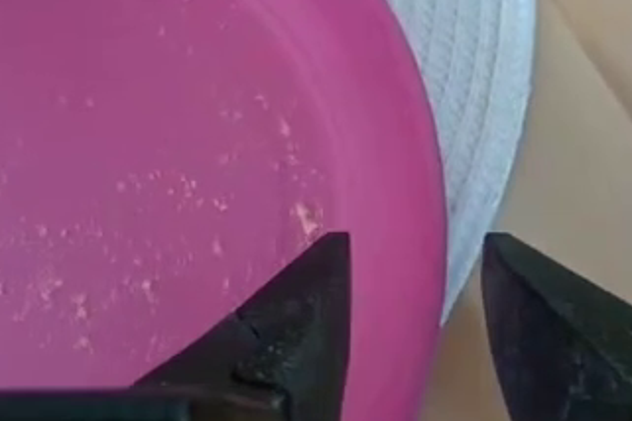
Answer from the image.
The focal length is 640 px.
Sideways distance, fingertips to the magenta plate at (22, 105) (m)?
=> 0.088 left
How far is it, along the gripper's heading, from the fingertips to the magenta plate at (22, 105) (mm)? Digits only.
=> 44
